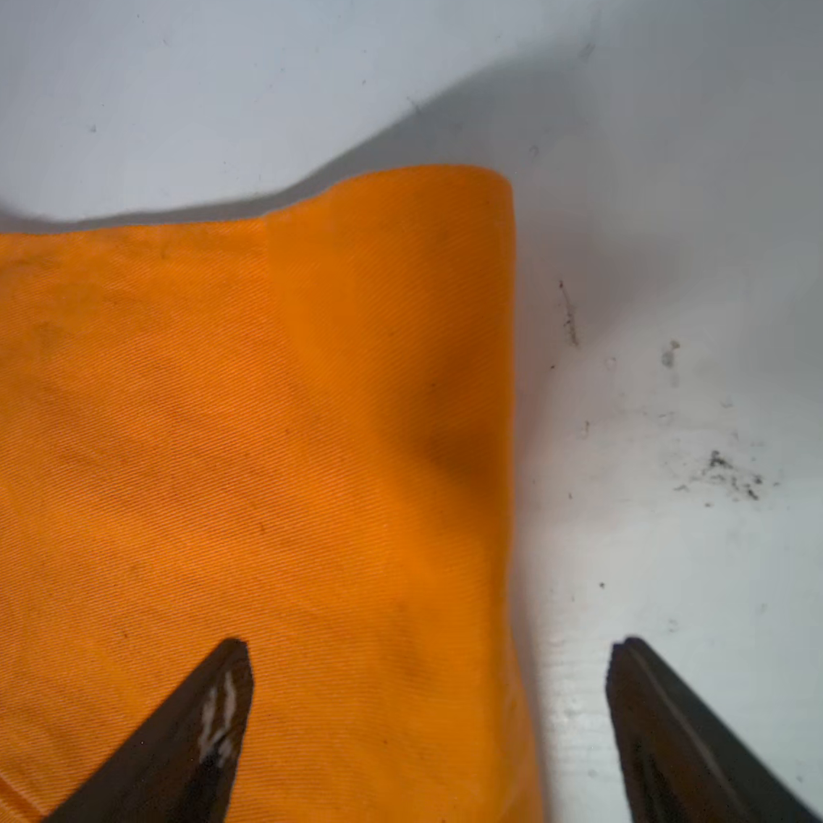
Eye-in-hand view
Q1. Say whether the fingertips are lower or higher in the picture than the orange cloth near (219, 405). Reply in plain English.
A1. The fingertips are lower in the picture.

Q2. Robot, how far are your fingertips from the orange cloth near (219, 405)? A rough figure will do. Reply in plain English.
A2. Distance from the fingertips to the orange cloth near (219, 405): 13 centimetres.

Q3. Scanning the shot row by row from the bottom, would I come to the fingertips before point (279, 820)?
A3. No.

